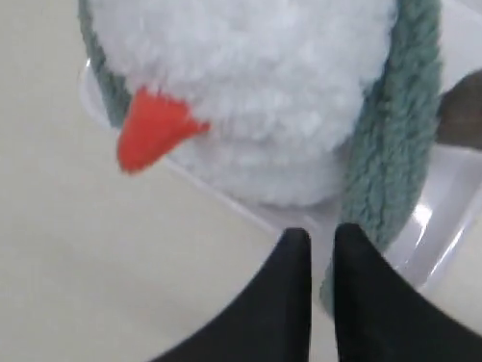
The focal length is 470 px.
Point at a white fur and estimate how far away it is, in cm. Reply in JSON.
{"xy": [266, 32], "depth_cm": 13.2}
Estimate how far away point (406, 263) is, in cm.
28.5
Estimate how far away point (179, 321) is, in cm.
29.4
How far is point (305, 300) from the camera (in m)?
0.088
